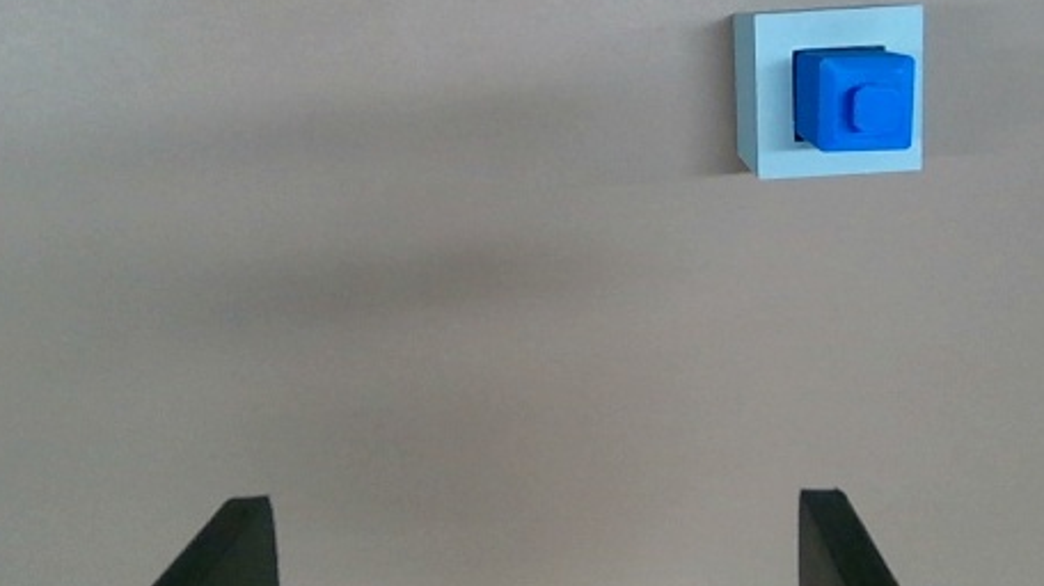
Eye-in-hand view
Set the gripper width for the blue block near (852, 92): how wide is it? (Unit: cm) 6.0 cm.
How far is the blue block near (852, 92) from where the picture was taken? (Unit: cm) 41.7 cm.
